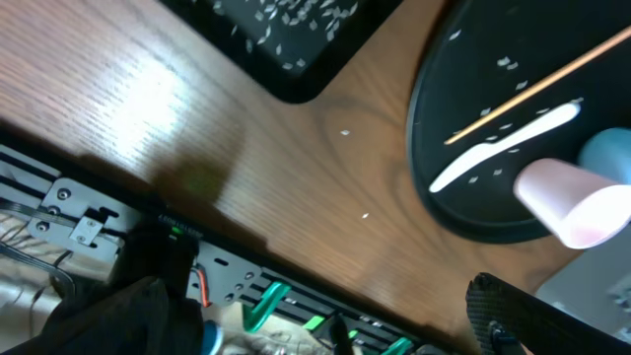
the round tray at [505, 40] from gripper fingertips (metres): 0.308
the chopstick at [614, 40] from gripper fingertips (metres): 0.403
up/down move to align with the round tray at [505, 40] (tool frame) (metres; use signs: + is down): -0.057
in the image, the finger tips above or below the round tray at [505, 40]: below
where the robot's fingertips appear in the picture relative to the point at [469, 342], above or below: above
